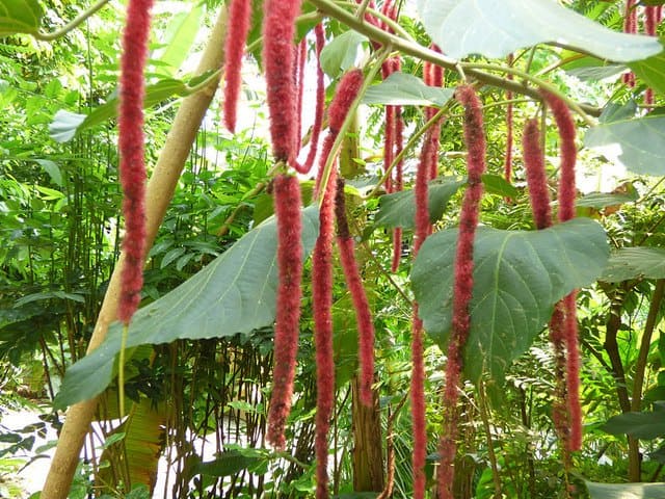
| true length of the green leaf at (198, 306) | 238 mm. |
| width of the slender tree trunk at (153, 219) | 35 mm. |
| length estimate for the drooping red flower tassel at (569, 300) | 270 mm. |
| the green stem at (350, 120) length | 140 mm. |
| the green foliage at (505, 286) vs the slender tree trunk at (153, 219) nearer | The green foliage. |
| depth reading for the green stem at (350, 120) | 742 mm. |
